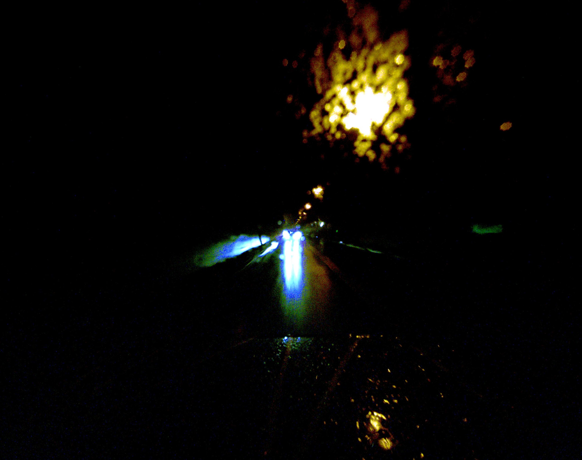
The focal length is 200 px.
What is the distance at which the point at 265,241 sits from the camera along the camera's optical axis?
24.4 m

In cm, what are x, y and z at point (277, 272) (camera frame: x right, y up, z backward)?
(-58, -163, -828)

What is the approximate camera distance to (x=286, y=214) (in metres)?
42.9

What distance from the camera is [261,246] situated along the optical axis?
20.6 meters

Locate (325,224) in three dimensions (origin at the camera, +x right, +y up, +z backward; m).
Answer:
(7.20, 1.66, -43.79)

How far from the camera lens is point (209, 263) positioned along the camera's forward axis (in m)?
8.28

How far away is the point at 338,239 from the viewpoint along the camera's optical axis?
31.1 m

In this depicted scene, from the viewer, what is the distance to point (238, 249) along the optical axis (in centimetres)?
1277

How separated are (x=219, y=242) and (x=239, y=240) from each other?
140 inches

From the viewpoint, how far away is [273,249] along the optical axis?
731 inches

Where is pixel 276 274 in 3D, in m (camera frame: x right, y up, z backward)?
(-0.63, -1.65, -8.10)

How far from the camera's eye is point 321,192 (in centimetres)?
1681

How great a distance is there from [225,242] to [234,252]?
4.22 ft

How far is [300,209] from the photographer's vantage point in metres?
33.2
